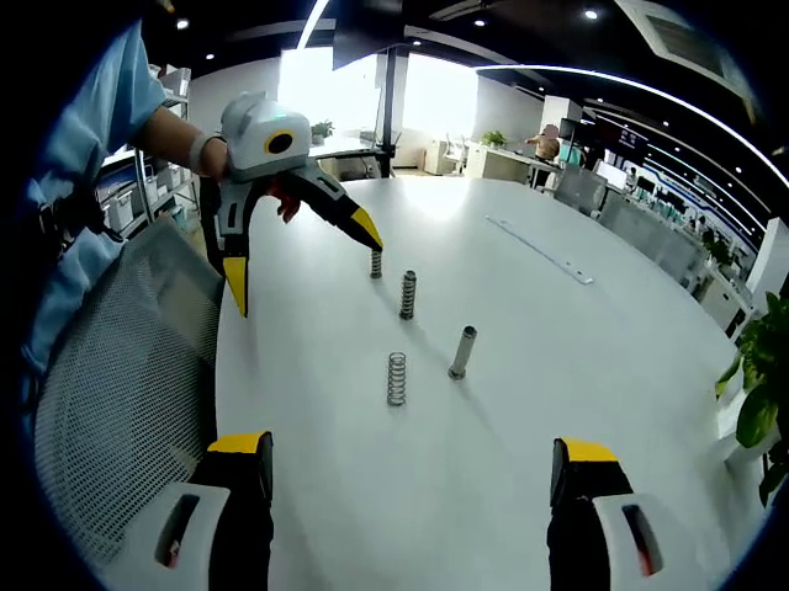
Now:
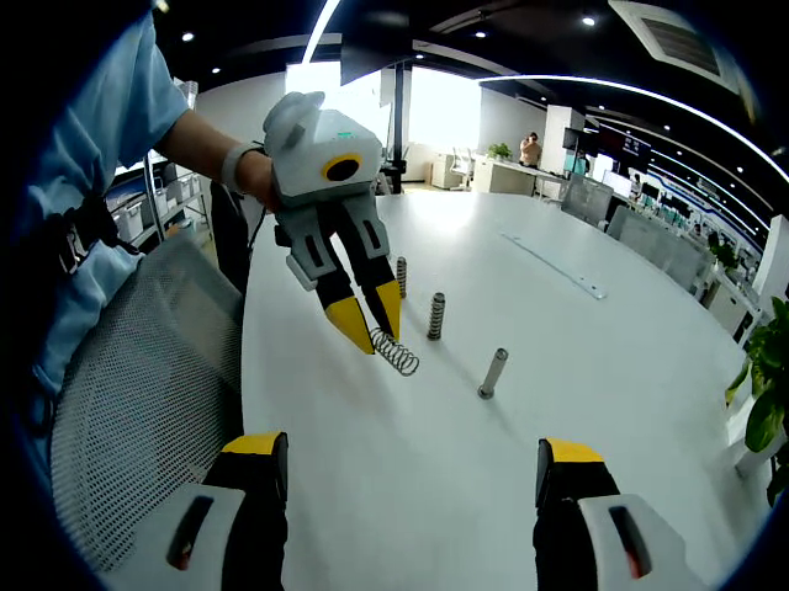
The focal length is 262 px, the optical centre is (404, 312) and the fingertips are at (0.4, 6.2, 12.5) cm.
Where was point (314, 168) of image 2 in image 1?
[259, 143]
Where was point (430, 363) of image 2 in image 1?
[402, 344]
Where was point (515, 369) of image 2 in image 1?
[491, 353]
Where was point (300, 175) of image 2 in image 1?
[247, 150]
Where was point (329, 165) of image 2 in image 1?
[270, 140]
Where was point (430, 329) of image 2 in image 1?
[402, 308]
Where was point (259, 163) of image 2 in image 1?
[219, 148]
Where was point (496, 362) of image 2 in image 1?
[464, 341]
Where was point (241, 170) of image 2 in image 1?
[204, 155]
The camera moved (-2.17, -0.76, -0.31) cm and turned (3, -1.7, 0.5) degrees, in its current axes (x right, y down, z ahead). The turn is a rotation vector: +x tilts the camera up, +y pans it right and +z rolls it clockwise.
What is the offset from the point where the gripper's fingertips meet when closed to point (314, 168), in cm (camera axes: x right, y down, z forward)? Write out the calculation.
Match in image 1: (259, 143)
Lens distortion: too large to triangulate
Depth ≈ 13.7 cm
Right of the camera ≈ -5.5 cm
Down from the camera ≈ -8.9 cm
Offset = (right, down, depth) - fingertips = (-5.5, -8.9, 13.7) - (0.4, 6.2, 12.5) = (-5.9, -15.1, 1.2) cm
Is that point where the fingertips would close? no
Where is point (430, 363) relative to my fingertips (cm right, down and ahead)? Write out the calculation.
Match in image 1: (402, 344)
Lens distortion: small
Corrected for the turn = (402, 344) rotated by (-3, 1.7, -0.5) degrees = (410, 358)
Parallax in x = 410 - 430 = -20 px
Pixels from centre = 410 - 404 = 6 px
Depth = (focal length · move right - pixels from centre · move ahead) / parallax = (262 · (-2.17) - 6 · (-0.31)) / (-20) = (-568.54 - (-1.86)) / (-20) = -566.68 / (-20) = 28.3 cm
Right of the camera ≈ 2.9 cm
Down from the camera ≈ 5.7 cm
Offset = (right, down, depth) - fingertips = (2.9, 5.7, 28.3) - (0.4, 6.2, 12.5) = (2.5, -0.5, 15.8) cm
Is that point where the fingertips would close? no
